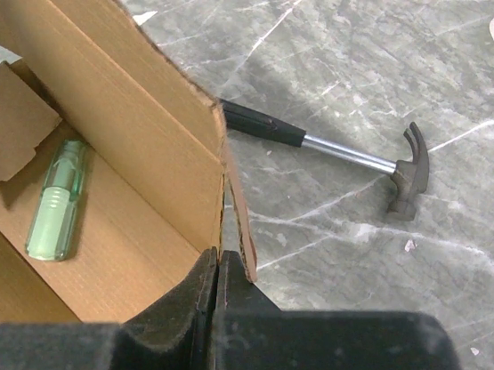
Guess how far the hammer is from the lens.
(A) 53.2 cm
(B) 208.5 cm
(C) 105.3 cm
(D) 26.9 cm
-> D
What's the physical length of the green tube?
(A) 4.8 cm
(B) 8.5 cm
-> B
